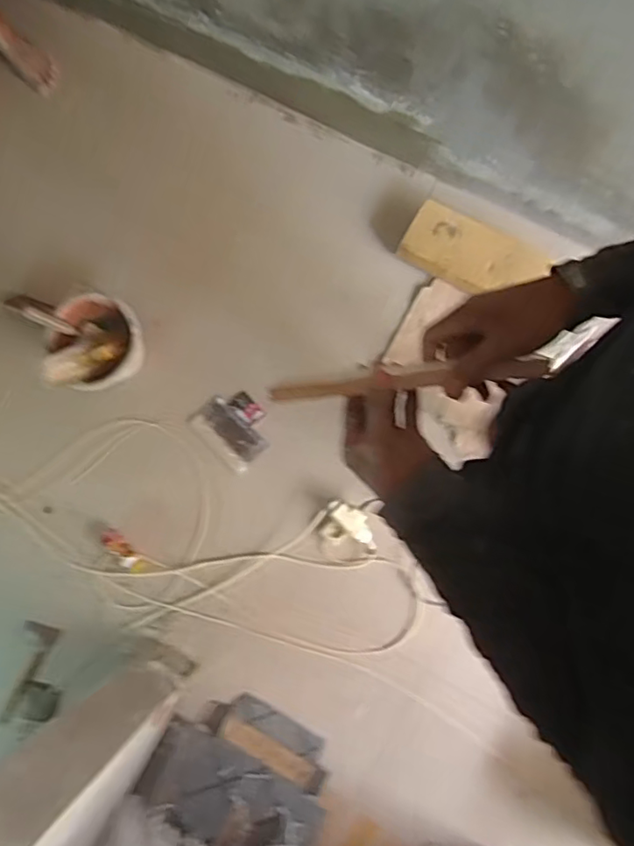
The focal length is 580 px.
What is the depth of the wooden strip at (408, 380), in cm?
50.5
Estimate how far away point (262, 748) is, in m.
1.440
